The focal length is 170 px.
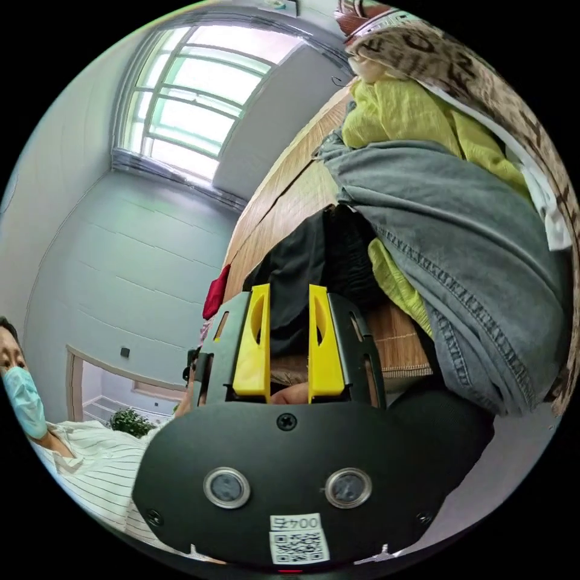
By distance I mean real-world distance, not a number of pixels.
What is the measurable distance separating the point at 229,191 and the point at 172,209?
37.58 inches

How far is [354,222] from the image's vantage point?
0.239 m

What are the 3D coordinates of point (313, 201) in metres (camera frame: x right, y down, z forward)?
(0.067, -0.300, 0.496)

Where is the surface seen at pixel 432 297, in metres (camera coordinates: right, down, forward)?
(0.140, 0.003, 0.133)

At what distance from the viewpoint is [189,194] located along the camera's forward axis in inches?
87.83

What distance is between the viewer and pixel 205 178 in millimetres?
2218

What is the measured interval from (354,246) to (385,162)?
12.9cm

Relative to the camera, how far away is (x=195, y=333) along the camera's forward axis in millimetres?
1849

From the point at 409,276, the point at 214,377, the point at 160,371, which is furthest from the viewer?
the point at 160,371

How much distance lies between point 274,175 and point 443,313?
147.5 centimetres

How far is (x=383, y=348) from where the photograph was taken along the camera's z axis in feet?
0.627

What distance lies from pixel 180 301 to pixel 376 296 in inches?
88.30

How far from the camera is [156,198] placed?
1857 mm

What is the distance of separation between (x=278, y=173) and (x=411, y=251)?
4.177ft

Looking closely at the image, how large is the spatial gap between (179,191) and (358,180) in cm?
315.9

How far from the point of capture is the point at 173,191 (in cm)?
205.0

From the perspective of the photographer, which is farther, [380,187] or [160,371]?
[160,371]

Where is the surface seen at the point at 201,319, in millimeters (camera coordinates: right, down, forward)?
(-1166, 320, 1947)

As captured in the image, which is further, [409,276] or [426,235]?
[409,276]

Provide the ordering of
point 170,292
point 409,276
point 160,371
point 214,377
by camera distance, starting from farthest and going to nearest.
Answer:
point 170,292
point 160,371
point 409,276
point 214,377

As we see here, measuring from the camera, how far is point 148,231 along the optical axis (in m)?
1.733

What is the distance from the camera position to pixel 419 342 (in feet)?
0.507
